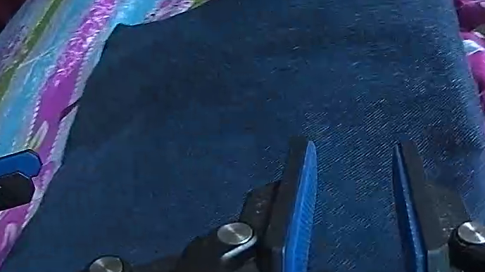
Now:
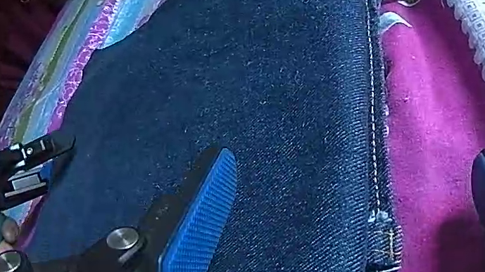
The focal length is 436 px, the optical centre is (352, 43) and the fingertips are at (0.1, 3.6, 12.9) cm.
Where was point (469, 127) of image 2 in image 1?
out of view
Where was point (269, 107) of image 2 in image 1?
[388, 105]
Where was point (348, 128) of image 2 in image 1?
[473, 131]
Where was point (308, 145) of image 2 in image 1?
[437, 142]
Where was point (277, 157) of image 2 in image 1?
[406, 150]
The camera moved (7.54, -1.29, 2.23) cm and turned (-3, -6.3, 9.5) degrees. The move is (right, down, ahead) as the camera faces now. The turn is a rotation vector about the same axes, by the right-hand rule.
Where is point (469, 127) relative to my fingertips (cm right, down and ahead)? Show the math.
Same point in image 1: out of view, so can't triangulate
Estimated depth ~ 14.9 cm
Right of the camera ~ 4.1 cm
Down from the camera ~ 3.0 cm
Offset = (right, down, depth) - fingertips = (4.1, 3.0, 14.9) - (0.1, 3.6, 12.9) = (4.0, -0.6, 2.0) cm
Would the fingertips close on that exact spot? no
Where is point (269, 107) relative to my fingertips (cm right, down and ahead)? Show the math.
Same point in image 1: (388, 105)
Lens distortion: small
With the camera's turn undone = (388, 105) rotated by (3, 6.3, -9.5) degrees = (444, 72)
Shift in x = 444 - 269 = 175 px
Pixels from centre = 444 - 352 = 92 px
Depth = (focal length * move right - pixels from centre * move ahead) / shift = (436 * 7.54 - 92 * 2.23) / 175 = (3287.44 - 205.16) / 175 = 3082.28 / 175 = 17.6 cm
Right of the camera = (x - centre x) * depth / focal length = (269 - 352) * 17.6 / 436 = -3.4 cm
Down from the camera = (y - centre y) * depth / focal length = (107 - 43) * 17.6 / 436 = 2.6 cm
Offset = (right, down, depth) - fingertips = (-3.4, 2.6, 17.6) - (0.1, 3.6, 12.9) = (-3.5, -1.0, 4.7) cm
Would the fingertips close on that exact spot? no
